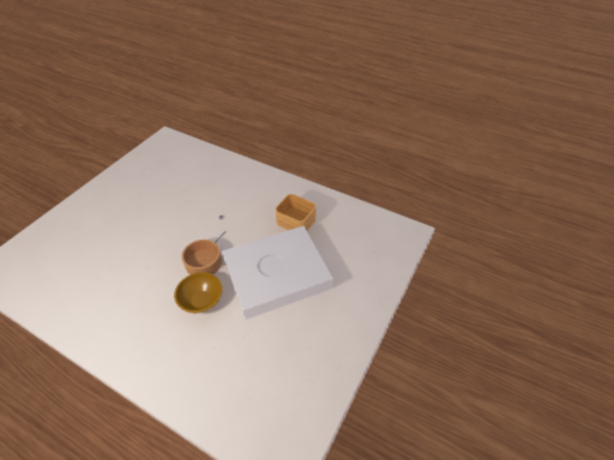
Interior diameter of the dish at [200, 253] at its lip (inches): 2.7
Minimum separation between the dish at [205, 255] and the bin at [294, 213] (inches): 5.7
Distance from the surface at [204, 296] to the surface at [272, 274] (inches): 5.4
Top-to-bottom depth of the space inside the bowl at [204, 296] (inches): 1.0
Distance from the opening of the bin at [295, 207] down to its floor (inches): 1.6
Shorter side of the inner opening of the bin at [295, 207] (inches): 2.4
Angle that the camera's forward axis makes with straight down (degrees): 42
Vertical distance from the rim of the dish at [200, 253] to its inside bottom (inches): 1.1
